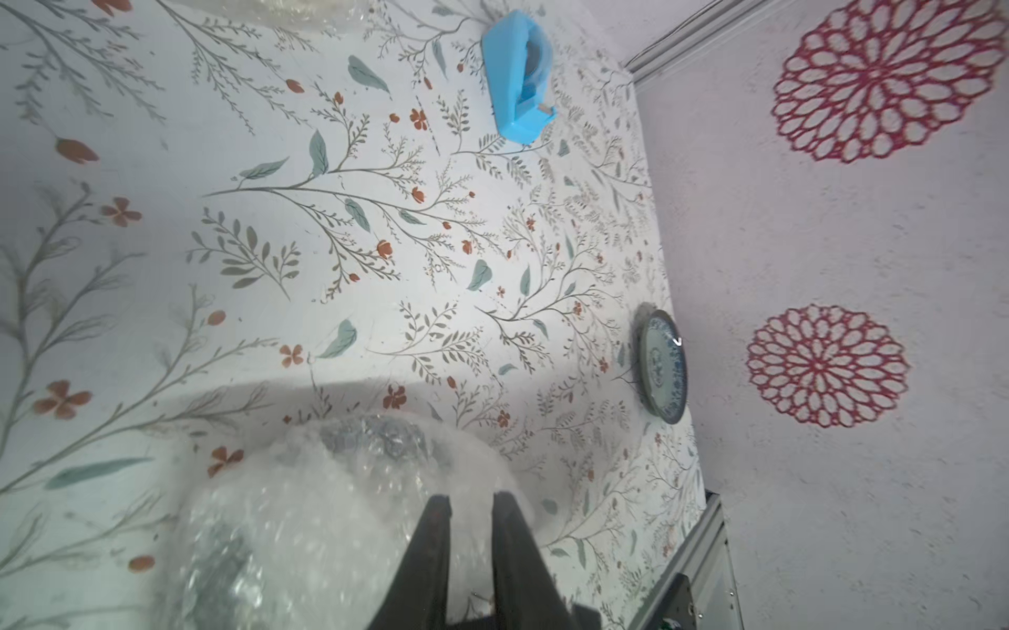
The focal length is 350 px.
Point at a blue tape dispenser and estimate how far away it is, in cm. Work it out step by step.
Location: (516, 46)
Opposite edges: (488, 83), (549, 72)
Size in the image = √((549 − 488)² + (83 − 72)²) = 62 px
Real size ≈ 5.8 cm
Distance from the camera = focal length × real size / size in the image = 350 × 5.8 / 62 = 32.7 cm
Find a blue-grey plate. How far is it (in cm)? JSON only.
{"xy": [660, 344], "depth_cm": 49.7}
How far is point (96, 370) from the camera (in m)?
0.143
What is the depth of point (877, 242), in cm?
48.5
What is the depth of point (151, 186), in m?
0.161
